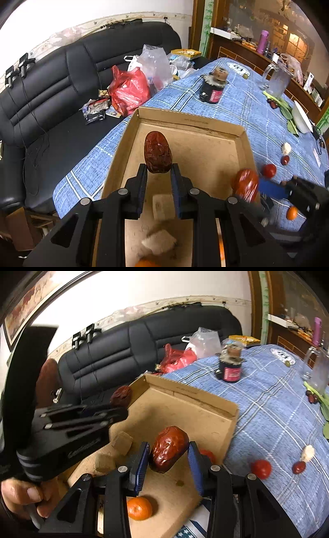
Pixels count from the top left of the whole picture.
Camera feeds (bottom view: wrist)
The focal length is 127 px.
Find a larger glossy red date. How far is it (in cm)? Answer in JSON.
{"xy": [168, 448], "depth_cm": 10.6}
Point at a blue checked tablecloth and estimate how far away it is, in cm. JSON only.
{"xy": [273, 419], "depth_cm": 18.4}
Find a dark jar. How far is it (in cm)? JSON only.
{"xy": [230, 369], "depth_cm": 24.4}
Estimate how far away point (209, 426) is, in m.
0.205
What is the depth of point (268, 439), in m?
0.167
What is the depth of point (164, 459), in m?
0.104
